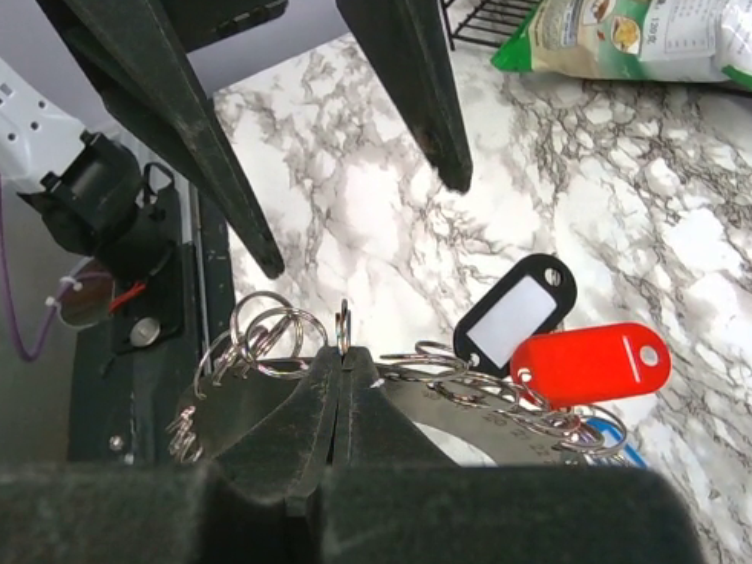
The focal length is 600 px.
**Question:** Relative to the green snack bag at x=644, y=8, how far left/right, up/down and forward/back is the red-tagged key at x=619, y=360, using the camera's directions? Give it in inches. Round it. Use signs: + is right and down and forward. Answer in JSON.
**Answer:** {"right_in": -6, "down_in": 9, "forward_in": -11}

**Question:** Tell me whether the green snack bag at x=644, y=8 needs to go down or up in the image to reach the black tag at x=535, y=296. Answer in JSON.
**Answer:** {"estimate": "down"}

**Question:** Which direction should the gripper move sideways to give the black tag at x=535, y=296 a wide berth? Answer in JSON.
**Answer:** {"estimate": "left"}

